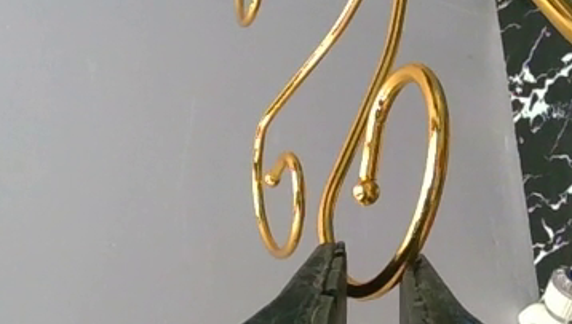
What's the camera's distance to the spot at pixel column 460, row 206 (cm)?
60.0 centimetres
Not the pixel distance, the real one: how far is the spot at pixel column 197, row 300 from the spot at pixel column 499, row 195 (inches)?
11.5 inches
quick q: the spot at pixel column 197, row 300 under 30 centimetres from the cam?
no
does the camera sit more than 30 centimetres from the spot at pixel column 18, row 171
yes
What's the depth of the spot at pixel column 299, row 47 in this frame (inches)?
23.8 inches
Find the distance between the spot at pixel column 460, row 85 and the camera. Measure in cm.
64.8 centimetres
